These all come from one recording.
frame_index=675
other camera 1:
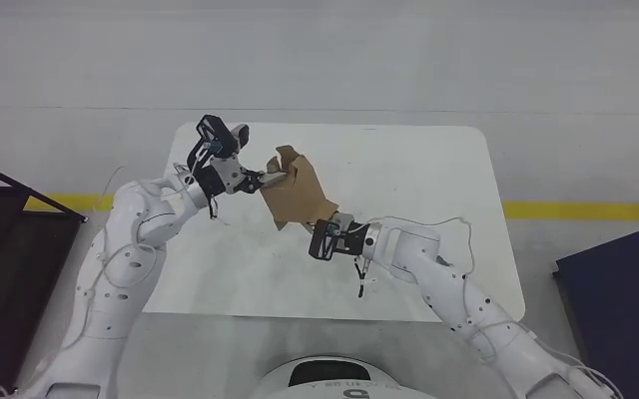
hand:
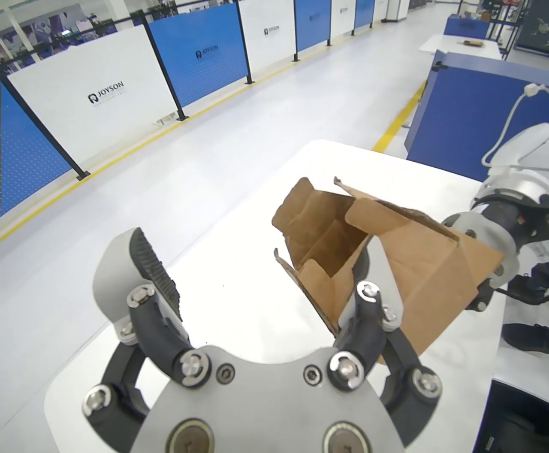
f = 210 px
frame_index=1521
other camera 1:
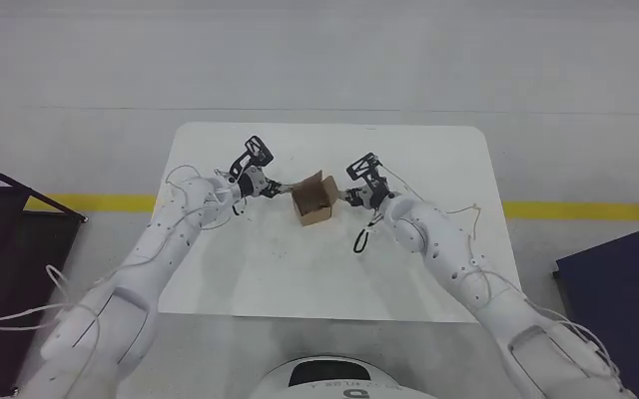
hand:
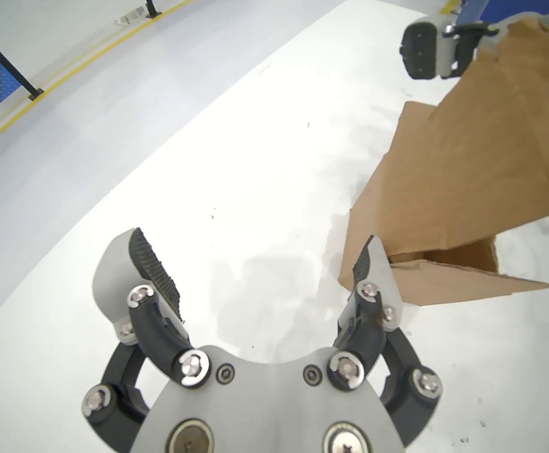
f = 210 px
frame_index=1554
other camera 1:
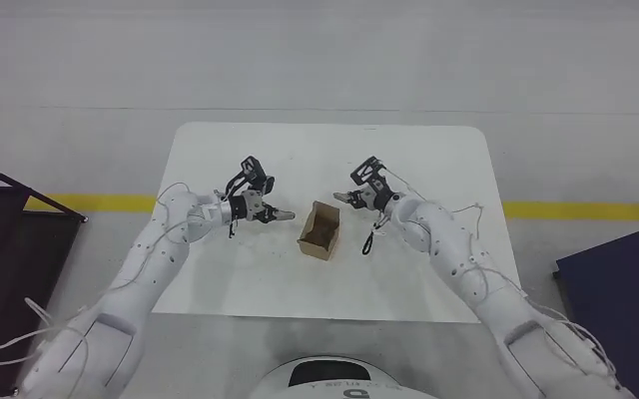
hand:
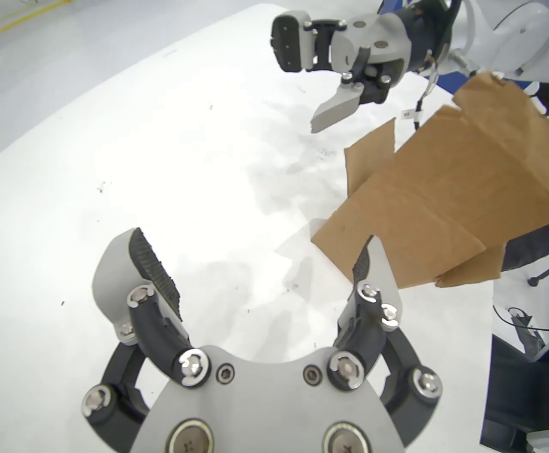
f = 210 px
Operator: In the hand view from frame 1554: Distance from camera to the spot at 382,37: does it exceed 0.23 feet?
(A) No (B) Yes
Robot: B
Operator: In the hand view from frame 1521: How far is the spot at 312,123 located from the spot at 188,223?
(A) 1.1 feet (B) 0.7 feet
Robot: B
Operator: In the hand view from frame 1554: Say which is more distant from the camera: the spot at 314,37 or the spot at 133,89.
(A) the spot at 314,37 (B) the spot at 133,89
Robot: B
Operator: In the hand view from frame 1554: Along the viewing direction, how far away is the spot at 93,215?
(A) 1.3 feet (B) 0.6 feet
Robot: B
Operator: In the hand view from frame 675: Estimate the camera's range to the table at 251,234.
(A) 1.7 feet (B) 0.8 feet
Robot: A
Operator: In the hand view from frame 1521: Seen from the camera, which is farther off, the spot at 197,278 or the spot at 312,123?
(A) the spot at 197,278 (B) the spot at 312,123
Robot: B
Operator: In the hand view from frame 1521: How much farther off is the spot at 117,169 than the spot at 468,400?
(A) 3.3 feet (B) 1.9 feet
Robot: A
